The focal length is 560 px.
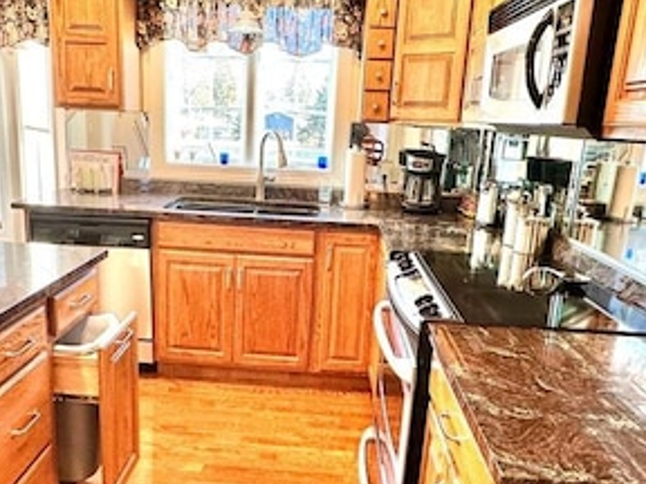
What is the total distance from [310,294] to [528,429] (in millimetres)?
1948

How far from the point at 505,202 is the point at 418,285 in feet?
3.12

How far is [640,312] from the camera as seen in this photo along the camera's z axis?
161 cm

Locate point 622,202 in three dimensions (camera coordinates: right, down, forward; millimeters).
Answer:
(952, -123, 1873)

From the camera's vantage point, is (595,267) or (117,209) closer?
(595,267)

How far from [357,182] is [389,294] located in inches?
50.6

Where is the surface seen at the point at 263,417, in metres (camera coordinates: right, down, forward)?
(-0.29, 0.84, 2.66)

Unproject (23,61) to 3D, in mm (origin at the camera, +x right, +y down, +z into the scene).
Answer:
(-1967, -1176, 3605)

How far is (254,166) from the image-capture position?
3.44m

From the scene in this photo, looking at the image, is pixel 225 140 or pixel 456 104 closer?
pixel 456 104

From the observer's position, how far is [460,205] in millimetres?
3222

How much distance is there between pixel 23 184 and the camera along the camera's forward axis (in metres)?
3.76

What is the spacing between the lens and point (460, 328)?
1.42 meters

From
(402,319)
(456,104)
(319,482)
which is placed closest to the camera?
(402,319)

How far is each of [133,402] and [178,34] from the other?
2102 mm

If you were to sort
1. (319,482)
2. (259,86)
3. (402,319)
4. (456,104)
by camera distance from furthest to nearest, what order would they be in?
(259,86), (456,104), (319,482), (402,319)

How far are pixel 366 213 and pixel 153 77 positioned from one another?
1.50 meters

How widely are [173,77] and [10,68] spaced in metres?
1.21

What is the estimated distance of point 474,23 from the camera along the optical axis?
105 inches

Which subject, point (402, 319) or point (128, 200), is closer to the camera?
point (402, 319)

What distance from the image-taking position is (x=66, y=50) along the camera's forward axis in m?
2.90

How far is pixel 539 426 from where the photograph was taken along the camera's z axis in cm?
97

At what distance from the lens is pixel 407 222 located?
9.40ft
